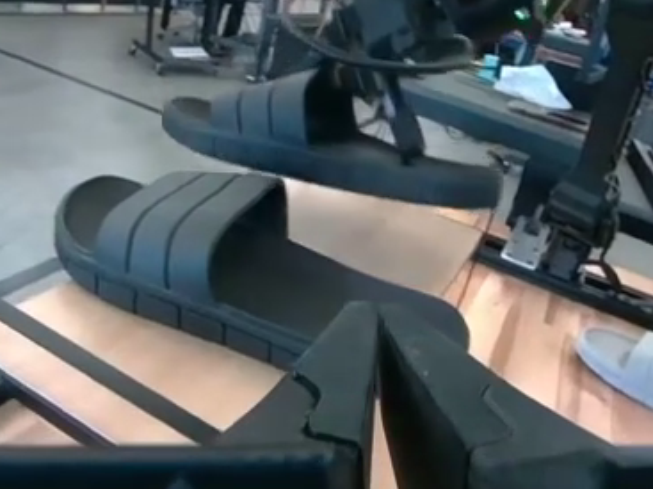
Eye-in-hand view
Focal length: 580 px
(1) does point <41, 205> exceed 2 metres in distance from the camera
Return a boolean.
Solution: true
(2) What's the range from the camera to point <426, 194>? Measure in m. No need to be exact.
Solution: 0.44 metres
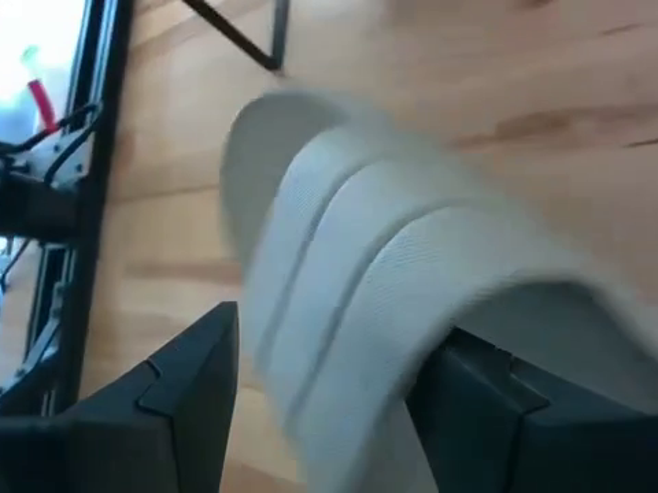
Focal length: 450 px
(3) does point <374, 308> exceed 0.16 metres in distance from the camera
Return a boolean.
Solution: false
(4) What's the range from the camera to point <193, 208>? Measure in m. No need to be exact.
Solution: 0.35 metres
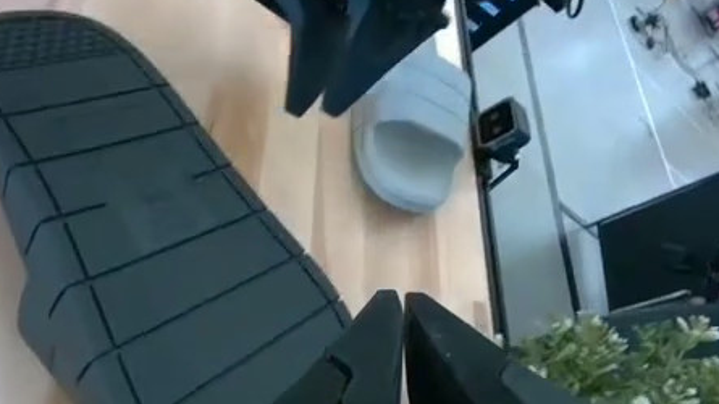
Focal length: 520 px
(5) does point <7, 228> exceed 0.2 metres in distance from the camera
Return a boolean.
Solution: true
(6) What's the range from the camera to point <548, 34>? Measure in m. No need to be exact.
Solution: 3.06 metres
